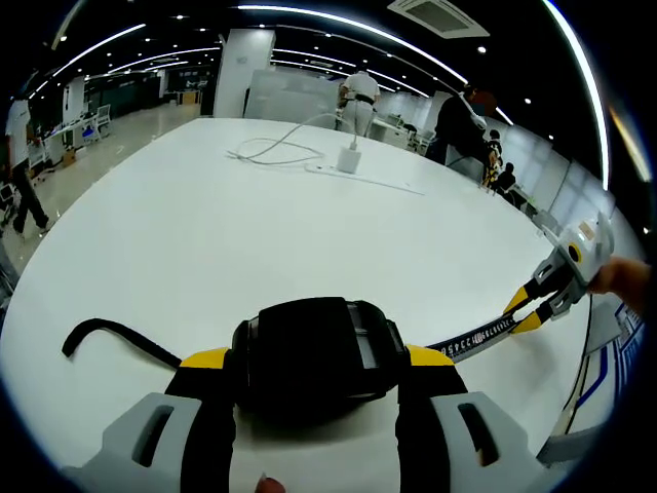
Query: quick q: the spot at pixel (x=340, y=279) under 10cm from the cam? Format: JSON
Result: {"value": false}
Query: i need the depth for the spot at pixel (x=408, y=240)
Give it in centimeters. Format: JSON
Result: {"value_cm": 29.9}
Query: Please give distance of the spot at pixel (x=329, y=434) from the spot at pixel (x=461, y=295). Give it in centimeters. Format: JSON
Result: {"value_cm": 22.9}
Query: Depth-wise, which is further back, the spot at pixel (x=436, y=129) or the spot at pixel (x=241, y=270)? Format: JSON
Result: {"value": "spot at pixel (x=436, y=129)"}
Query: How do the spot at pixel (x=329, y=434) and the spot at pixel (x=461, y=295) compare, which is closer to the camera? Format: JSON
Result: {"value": "spot at pixel (x=329, y=434)"}
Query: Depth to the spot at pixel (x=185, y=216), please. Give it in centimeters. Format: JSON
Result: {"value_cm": 22.9}
